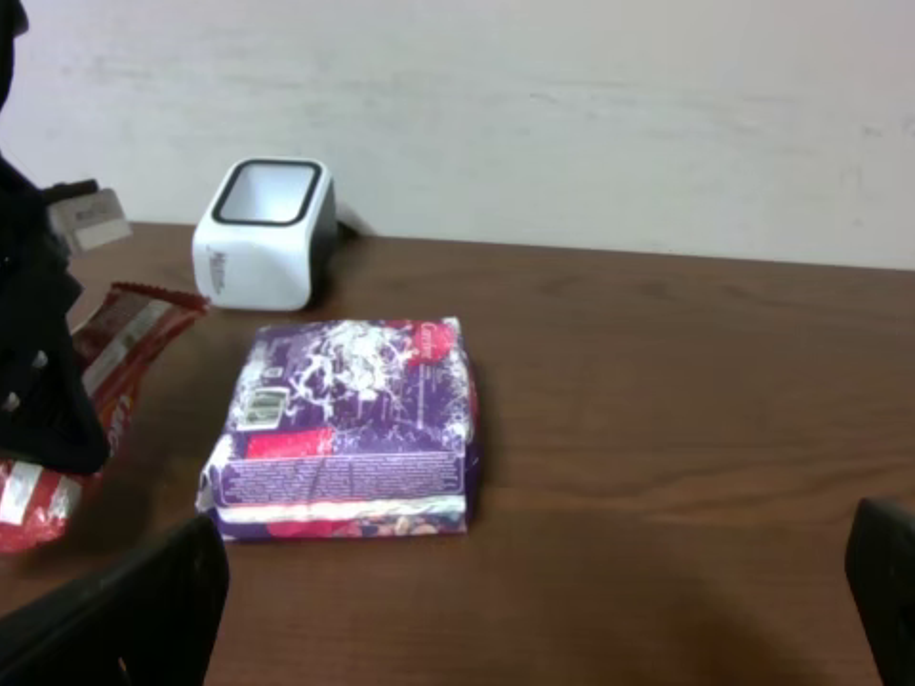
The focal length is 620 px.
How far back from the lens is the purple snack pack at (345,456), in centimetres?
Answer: 27.0 centimetres
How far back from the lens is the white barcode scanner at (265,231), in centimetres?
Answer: 45.4 centimetres
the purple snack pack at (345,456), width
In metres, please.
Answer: 0.111 metres
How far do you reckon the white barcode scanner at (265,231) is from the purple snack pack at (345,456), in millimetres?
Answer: 253 millimetres
